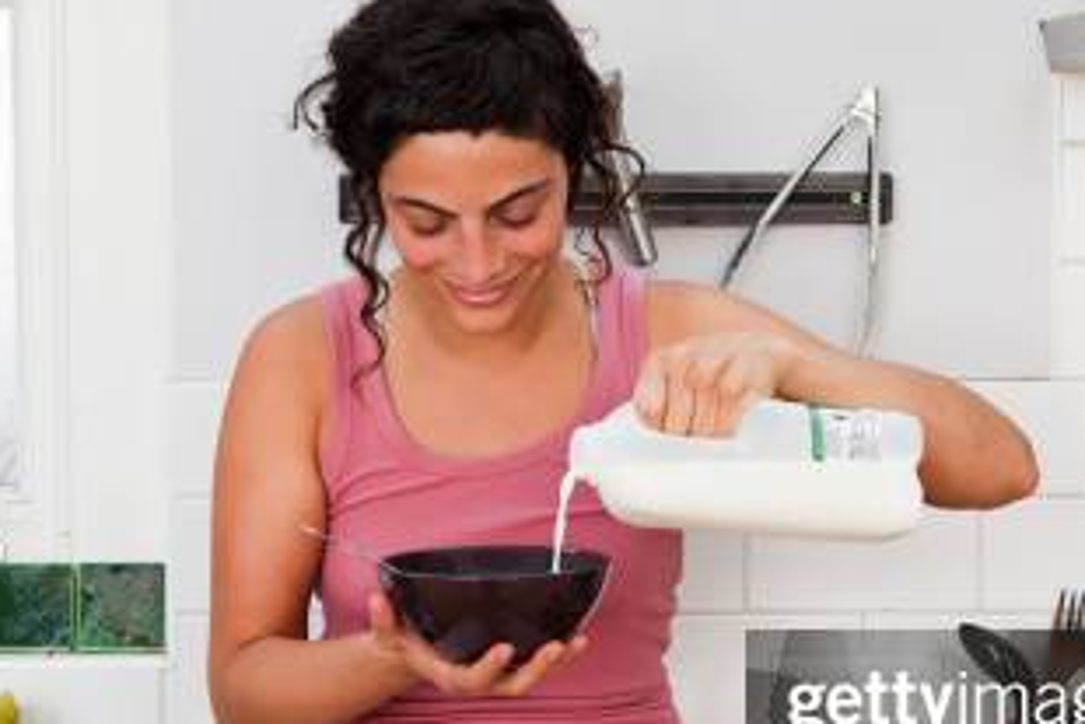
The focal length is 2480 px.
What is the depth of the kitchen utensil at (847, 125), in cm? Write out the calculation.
Opposite edges: (865, 86), (865, 349)
Actual size ≈ 24.2 cm
Size in pixels = 349 − 86 = 263 px
Distance = focal length × actual size / size in pixels = 2480 × 24.2 / 263 = 228.2 cm
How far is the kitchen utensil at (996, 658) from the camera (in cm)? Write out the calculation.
Opposite edges: (964, 622), (1029, 687)
Actual size ≈ 8.6 cm
Size in pixels = √((1029 − 964)² + (687 − 622)²) = 92 px
Distance = focal length × actual size / size in pixels = 2480 × 8.6 / 92 = 231.8 cm
